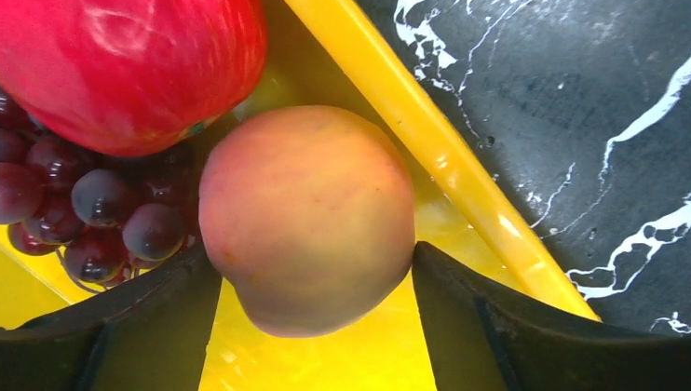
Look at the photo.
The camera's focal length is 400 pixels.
Say the depth of the red apple at pixel (113, 49). A rough figure will do.
=> 9 cm
Given 6.8 cm, is the point at (17, 218) nearer the camera than that?
=> No
Less than 20 cm from the camera: is that where the peach at pixel (307, 216) is?
=> Yes
delta depth the point at (482, 247) vs the point at (148, 142)? A rough figure will do.
=> 8 cm
camera to the point at (32, 64) longer than camera to the point at (437, 87)?
=> No
So how far away from us is the point at (28, 43) in this picture? A rough figure will do.
=> 8 cm
